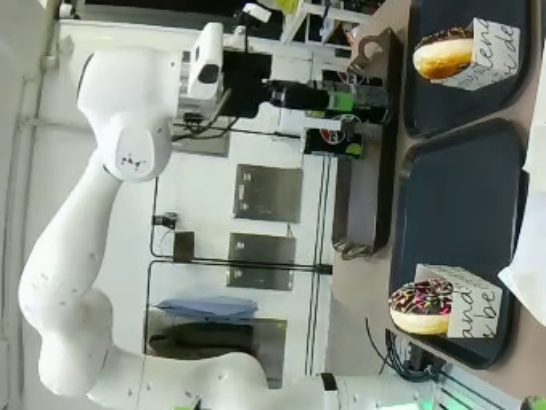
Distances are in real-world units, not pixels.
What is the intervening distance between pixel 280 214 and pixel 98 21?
1977 mm

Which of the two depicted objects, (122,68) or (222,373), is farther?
(222,373)

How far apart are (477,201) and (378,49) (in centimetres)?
50.3

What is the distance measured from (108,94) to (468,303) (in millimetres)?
483

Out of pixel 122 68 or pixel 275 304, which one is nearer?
pixel 122 68

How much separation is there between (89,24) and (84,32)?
0.231ft

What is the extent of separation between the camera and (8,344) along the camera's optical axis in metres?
3.664

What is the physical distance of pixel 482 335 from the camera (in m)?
0.549

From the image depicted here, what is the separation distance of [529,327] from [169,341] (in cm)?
382.1

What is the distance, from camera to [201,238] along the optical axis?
408.7 centimetres

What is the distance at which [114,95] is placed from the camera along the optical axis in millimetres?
694

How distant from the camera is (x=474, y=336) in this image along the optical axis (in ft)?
1.813

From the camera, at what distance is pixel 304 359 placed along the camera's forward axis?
165.29 inches

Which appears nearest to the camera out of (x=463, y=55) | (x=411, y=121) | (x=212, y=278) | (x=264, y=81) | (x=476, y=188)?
(x=463, y=55)

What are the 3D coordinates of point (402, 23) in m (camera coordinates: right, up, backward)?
(0.211, 0.310, -0.935)

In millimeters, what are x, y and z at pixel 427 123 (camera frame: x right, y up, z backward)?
(213, 116, -785)

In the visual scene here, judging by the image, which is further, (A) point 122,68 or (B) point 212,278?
(B) point 212,278

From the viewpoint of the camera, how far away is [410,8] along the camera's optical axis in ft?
2.829

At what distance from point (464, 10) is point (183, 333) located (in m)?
3.704

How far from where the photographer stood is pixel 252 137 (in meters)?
4.093

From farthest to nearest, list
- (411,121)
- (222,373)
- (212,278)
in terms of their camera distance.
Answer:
(212,278) > (222,373) > (411,121)

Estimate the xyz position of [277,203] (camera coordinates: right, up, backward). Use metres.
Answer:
(0.027, 0.012, -4.130)

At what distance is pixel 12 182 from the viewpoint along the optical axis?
12.185ft
